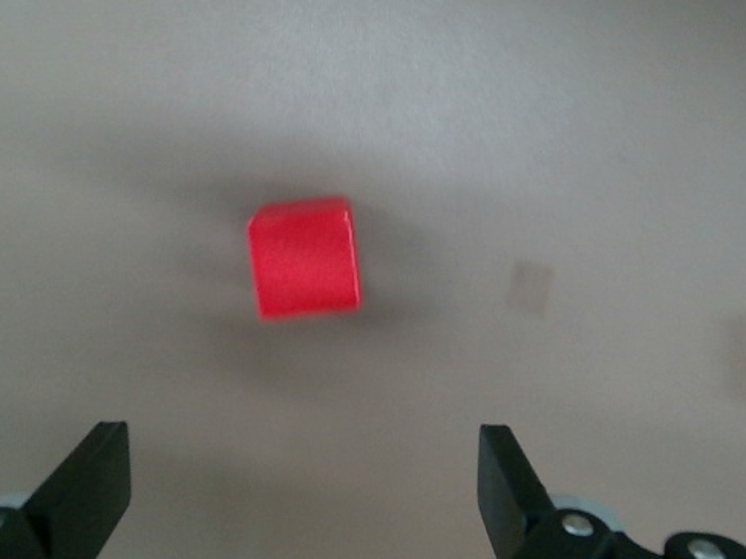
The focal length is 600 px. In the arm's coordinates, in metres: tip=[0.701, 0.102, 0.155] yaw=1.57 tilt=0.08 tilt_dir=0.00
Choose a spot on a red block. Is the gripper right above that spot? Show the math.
Red block: at (304, 258)
Going straight down, the gripper lands at: (321, 302)
Offset right in the picture ≈ -0.008 m
Offset up in the picture ≈ 0.022 m
Picture right, in the arm's axes = (cos(yaw), sin(yaw)) = (cos(1.57), sin(1.57)) = (0.001, 1.000)
Picture up, in the arm's axes = (-sin(yaw), cos(yaw)) = (-1.000, 0.001)
Move = offset right * picture right + offset up * picture up = -0.008 * (0.001, 1.000) + 0.022 * (-1.000, 0.001) = (-0.022, -0.008) m
Goal = tip + move = (0.701, 0.102) + (-0.022, -0.008) = (0.679, 0.094) m
Length of the move = sqrt((-0.022)^2 + (-0.008)^2) = 0.023 m
Lined up (within 0.02 m)? 0.023 >= 0.02, so no
